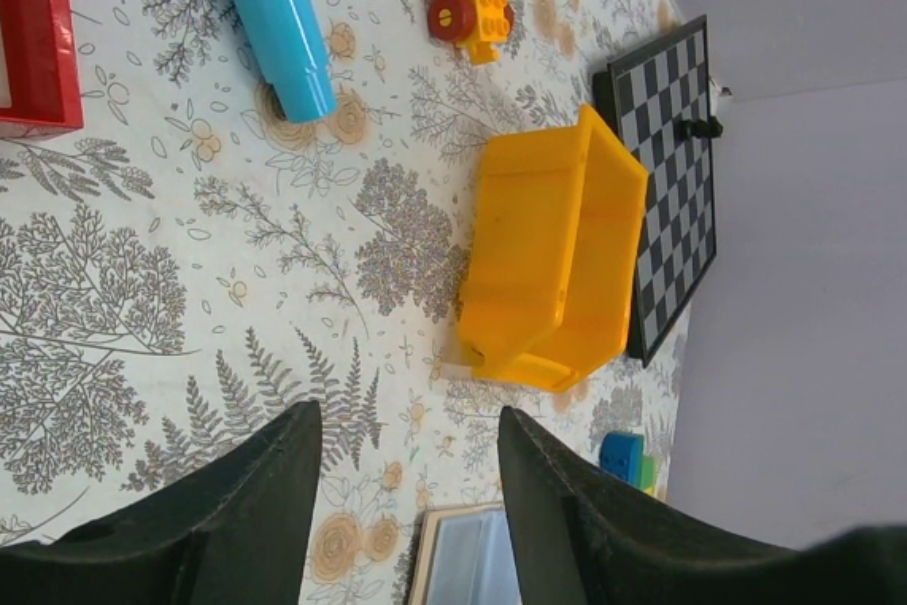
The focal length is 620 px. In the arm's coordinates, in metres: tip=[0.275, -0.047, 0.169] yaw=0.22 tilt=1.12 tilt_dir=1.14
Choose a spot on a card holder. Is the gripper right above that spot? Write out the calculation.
Card holder: at (467, 583)
Going straight down, the gripper lands at: (101, 366)
Error right in the picture ≈ 0.256 m
Error up in the picture ≈ -0.180 m
Picture right, in the arm's axes = (cos(yaw), sin(yaw)) = (cos(0.22), sin(0.22)) = (0.976, 0.218)
Picture up, in the arm's axes = (-sin(yaw), cos(yaw)) = (-0.218, 0.976)
Move = error right * picture right + error up * picture up = 0.256 * (0.976, 0.218) + (-0.180) * (-0.218, 0.976) = (0.289, -0.120) m
New position = tip + move = (0.275, -0.047) + (0.289, -0.120) = (0.564, -0.167) m
Length of the move = sqrt(0.289^2 + (-0.120)^2) = 0.313 m
Lined up (within 0.02 m)? 0.313 >= 0.02, so no
